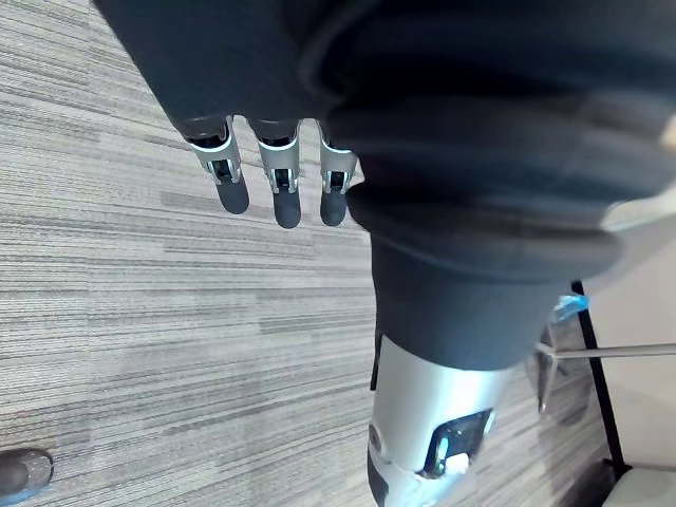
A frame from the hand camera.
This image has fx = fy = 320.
far object the spot at pixel (293, 39) vs the spot at pixel (33, 121): spot at pixel (33, 121)
the spot at pixel (270, 292) camera distance (millimetres): 739
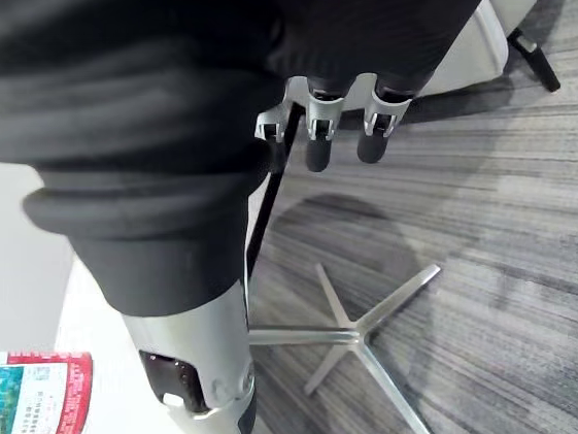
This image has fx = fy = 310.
far object the spot at pixel (273, 259) vs the spot at pixel (569, 121): spot at pixel (273, 259)
the spot at pixel (287, 277) camera distance (millimetres): 1010
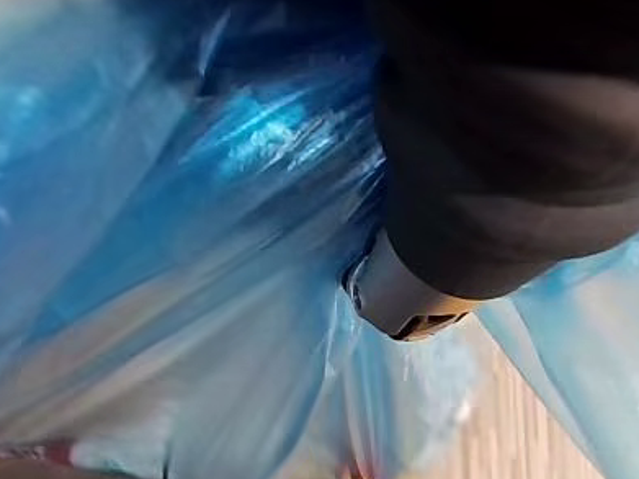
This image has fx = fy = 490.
far object the spot at pixel (487, 74) vs the spot at pixel (40, 4): spot at pixel (40, 4)
the spot at pixel (515, 179) camera distance (millimetres): 95
